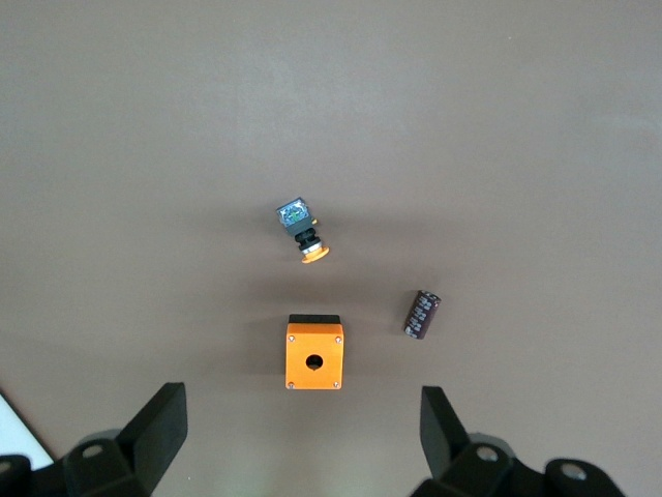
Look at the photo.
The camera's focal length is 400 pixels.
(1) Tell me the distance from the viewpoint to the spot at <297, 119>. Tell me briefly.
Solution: Somewhere near 49.3 centimetres.
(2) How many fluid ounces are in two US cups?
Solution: 16 fluid ounces
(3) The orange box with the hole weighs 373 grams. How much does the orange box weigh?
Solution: 373 grams
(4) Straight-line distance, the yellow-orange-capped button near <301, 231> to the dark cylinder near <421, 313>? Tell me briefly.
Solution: Looks like 19.6 centimetres.
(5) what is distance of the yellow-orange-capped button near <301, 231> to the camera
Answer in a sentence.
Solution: The depth is 50.1 centimetres.
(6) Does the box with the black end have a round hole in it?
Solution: Yes, there is a round dark hole in its orange face.
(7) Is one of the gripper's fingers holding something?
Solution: No, neither is.
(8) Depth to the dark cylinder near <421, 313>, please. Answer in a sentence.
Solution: It's about 54.1 centimetres away.
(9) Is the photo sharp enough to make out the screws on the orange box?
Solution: Yes, the image is sharp enough for the small screws to be visible.
